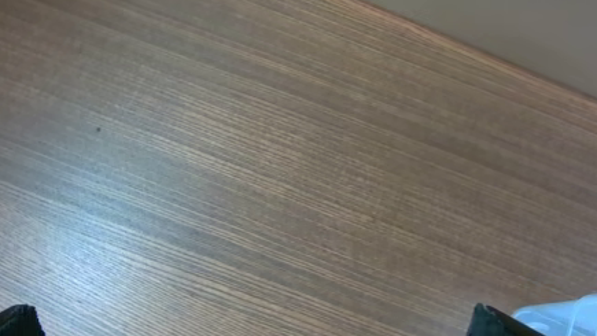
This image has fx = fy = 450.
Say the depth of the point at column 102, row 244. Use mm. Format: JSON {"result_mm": 296}
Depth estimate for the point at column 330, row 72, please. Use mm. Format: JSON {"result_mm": 370}
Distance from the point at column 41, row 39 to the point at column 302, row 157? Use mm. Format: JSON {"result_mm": 231}
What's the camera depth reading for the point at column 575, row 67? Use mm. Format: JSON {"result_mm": 372}
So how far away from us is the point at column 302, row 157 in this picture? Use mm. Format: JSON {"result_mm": 341}
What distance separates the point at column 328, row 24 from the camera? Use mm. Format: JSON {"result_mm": 386}
